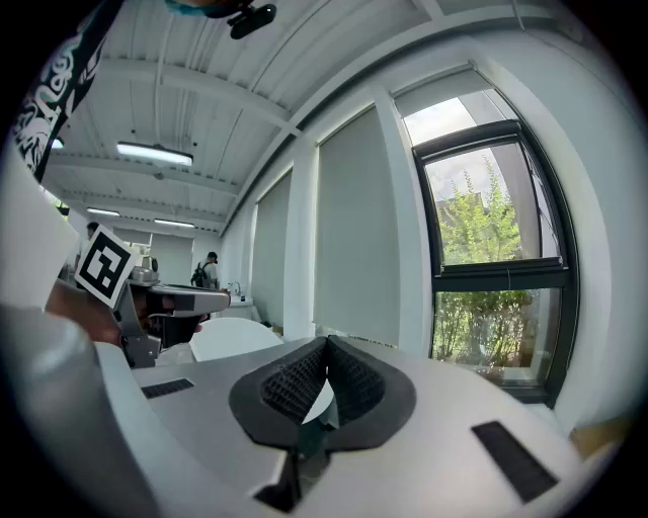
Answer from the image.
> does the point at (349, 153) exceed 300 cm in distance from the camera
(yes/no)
no
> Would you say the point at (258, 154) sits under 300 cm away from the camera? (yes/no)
yes
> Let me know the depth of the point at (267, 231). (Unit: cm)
Somewhere near 237.8 cm.
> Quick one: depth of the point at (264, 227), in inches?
Approximately 98.0 in.
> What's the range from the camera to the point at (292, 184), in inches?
Maybe 61.8 in.
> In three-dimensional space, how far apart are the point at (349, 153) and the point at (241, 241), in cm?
Best guess: 283.8 cm.
